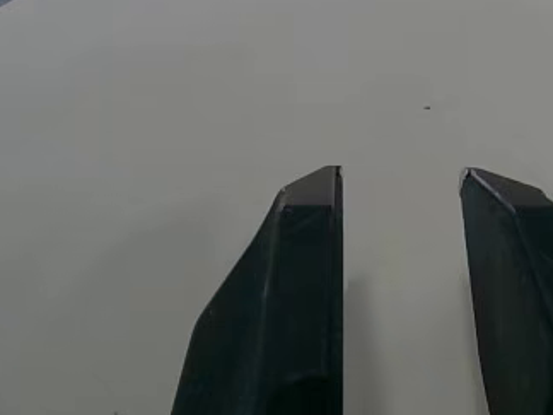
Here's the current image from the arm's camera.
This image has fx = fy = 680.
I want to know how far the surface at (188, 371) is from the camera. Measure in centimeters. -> approx. 6.7cm
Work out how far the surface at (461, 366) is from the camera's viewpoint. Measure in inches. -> approx. 3.9in
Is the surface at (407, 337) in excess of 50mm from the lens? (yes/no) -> yes
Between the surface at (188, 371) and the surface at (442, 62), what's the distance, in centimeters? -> approx. 13.4cm
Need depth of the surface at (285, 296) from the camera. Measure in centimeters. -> approx. 7.0cm
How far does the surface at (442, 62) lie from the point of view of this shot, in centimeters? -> approx. 17.7cm
